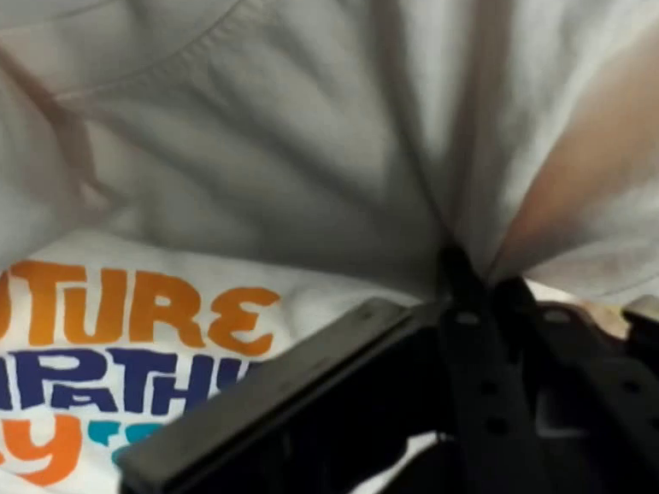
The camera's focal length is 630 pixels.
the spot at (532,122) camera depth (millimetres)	128
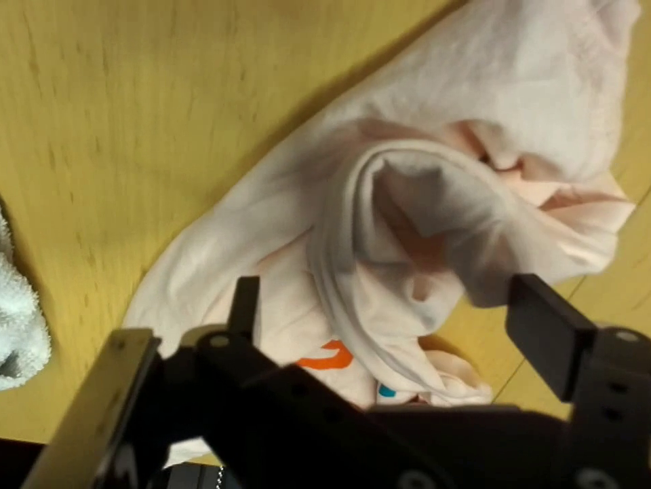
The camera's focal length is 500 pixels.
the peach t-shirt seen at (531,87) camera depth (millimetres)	181
